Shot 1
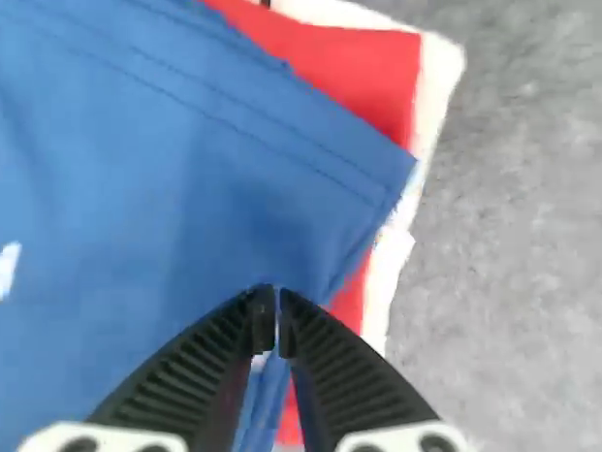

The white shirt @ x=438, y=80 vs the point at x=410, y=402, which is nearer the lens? the point at x=410, y=402
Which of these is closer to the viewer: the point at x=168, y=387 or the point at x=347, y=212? the point at x=168, y=387
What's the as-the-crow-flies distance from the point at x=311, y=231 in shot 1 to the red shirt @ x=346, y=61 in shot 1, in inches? 2.2 inches
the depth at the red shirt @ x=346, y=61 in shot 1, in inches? 5.4 inches
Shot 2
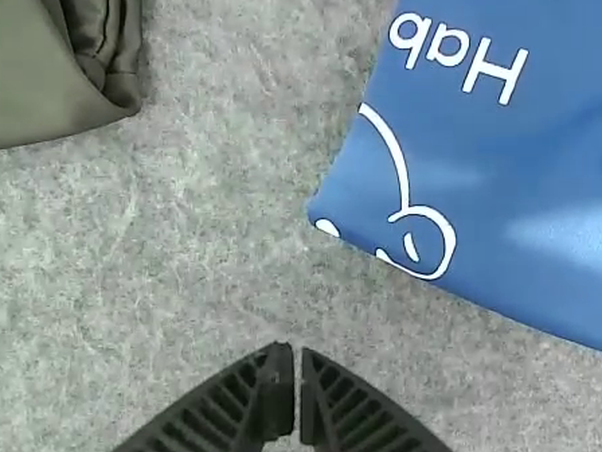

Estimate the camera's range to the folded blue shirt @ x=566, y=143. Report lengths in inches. 8.2 inches
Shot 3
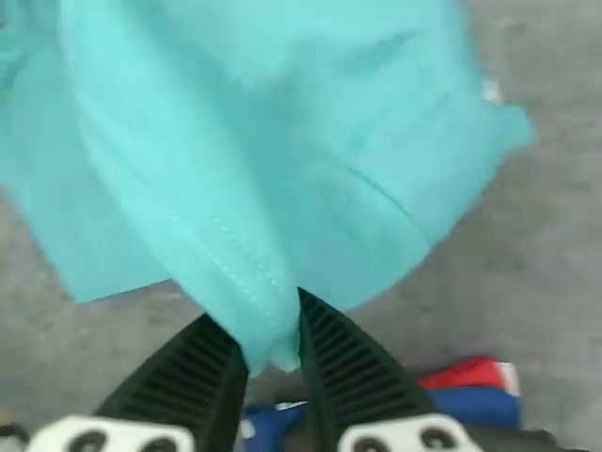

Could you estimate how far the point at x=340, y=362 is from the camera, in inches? 3.8 inches
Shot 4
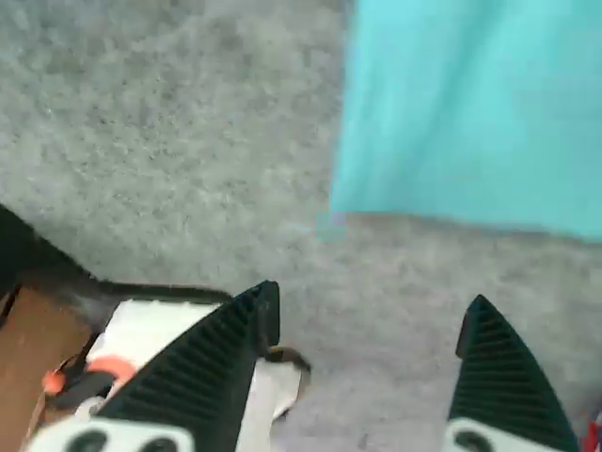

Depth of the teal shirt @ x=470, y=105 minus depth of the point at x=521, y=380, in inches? 1.1 inches
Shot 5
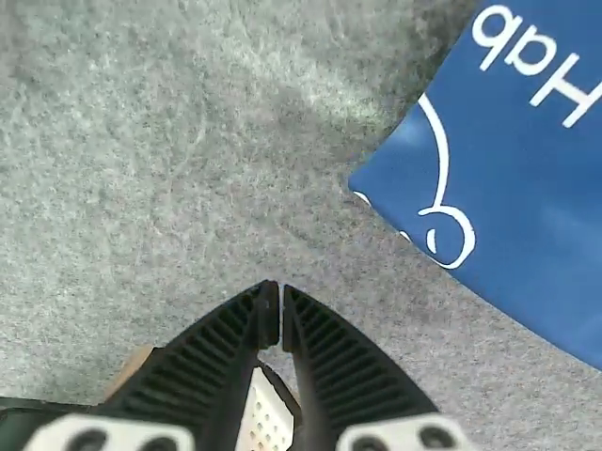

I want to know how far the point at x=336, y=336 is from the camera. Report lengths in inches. 4.2 inches
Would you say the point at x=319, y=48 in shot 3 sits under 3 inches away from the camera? no
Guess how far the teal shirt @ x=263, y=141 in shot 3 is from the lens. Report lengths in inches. 7.7 inches
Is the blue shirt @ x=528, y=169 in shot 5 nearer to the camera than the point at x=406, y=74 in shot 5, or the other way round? the blue shirt @ x=528, y=169 in shot 5
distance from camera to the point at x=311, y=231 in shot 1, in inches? 5.6 inches
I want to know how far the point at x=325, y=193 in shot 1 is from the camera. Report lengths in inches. 5.5 inches
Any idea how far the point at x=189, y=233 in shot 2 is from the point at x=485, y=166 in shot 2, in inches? 4.9 inches
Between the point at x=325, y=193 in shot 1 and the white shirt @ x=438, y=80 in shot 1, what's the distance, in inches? 2.9 inches
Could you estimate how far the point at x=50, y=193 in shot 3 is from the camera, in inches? 8.2 inches
